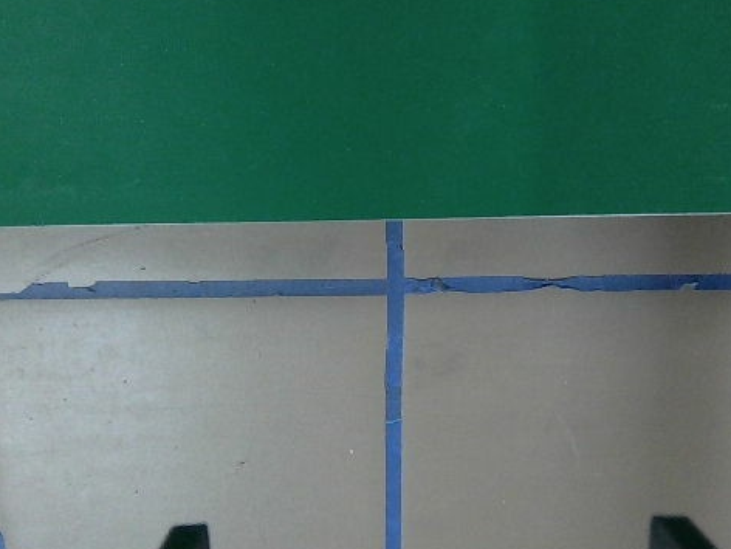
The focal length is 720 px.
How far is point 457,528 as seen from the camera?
454 millimetres

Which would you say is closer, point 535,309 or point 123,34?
point 123,34

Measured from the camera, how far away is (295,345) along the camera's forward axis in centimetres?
42.8

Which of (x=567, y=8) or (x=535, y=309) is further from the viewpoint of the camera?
(x=535, y=309)

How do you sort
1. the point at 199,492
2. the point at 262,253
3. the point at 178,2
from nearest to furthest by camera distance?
the point at 178,2
the point at 262,253
the point at 199,492

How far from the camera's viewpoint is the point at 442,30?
0.328 m

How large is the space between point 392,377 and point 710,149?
0.214 meters

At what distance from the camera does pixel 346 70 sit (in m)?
0.331

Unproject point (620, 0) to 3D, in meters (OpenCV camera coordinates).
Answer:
(0.118, -0.127, 0.328)

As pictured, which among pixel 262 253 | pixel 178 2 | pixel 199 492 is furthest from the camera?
pixel 199 492

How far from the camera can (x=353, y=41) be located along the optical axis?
12.92 inches

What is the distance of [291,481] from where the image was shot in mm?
444

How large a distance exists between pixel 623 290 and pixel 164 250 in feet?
0.891

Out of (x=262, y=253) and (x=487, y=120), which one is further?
(x=262, y=253)

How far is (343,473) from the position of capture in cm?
44.5

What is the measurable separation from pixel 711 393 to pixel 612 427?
6.5 centimetres

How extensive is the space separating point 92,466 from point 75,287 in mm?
111

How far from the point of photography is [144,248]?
1.357 feet

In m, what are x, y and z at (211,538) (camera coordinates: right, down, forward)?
(-0.096, 0.165, 0.450)

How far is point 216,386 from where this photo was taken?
1.414 ft

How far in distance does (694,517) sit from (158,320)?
0.359m

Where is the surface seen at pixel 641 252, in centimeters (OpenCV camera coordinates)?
(16.4, -1.3, 42.3)

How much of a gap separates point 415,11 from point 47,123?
0.177 meters
